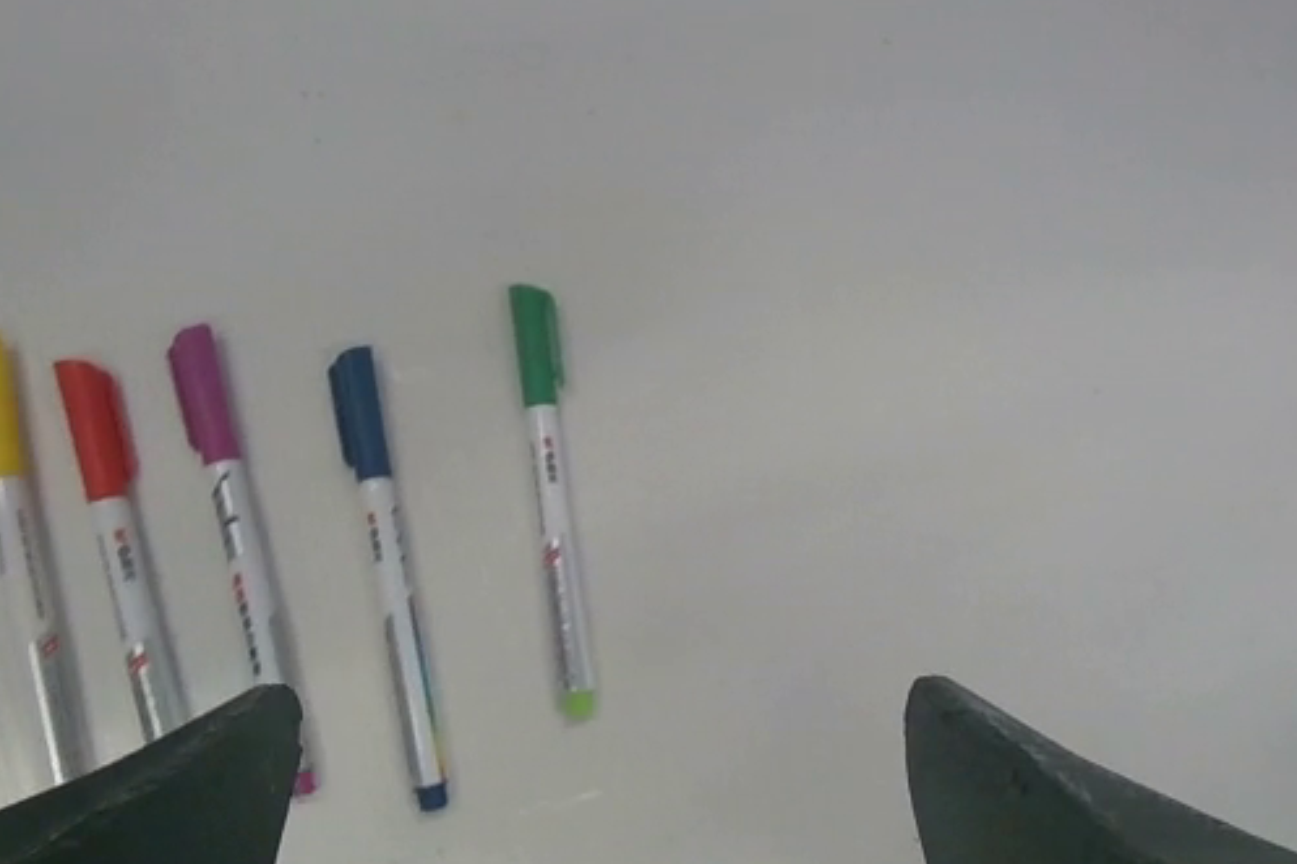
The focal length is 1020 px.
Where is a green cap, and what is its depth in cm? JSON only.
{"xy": [533, 340], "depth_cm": 33.0}
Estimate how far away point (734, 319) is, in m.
0.364
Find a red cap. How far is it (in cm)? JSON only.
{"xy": [92, 426], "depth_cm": 28.5}
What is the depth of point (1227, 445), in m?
0.426
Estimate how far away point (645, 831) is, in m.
0.324
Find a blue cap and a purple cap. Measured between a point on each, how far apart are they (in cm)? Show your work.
Blue cap: pixel (361, 408), depth ≈ 30.9 cm
Purple cap: pixel (204, 390), depth ≈ 29.7 cm
Difference across the image ≈ 4.3 cm
Depth difference = 30.9 − 29.7 = 1.2 cm
Distance = √(difference across the image² + depth difference²) = √(4.3² + 1.2²) = 4.5 cm
